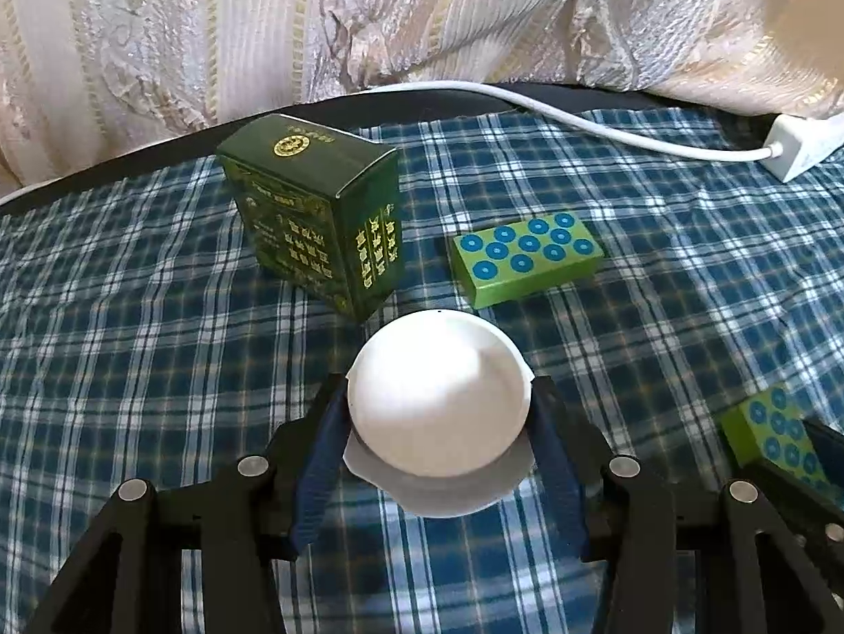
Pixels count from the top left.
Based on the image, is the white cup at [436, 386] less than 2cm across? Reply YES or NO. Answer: NO
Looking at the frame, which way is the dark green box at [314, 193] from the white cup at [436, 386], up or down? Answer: Up
